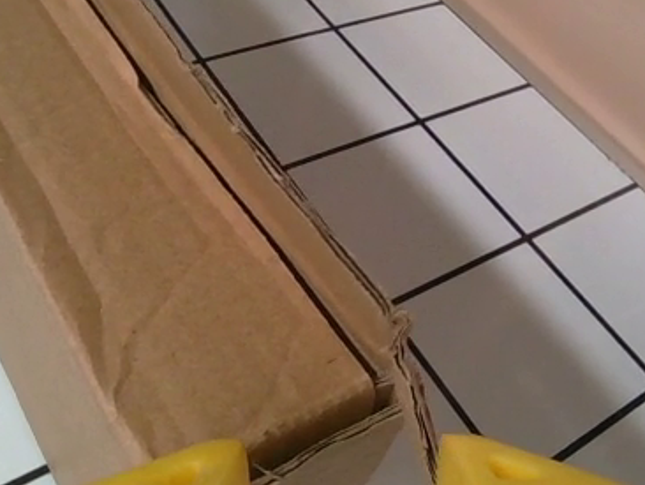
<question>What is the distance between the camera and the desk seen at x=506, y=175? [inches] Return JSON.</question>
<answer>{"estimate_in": 16.2}</answer>
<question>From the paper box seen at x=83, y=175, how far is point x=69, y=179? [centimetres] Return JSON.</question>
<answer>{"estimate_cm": 0.3}</answer>
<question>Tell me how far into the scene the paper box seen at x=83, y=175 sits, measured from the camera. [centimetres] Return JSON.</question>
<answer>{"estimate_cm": 15.8}</answer>
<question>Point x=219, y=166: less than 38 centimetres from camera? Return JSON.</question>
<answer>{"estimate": true}</answer>
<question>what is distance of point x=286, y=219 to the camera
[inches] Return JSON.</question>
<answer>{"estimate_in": 6.2}</answer>
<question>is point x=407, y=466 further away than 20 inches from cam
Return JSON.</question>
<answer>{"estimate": false}</answer>
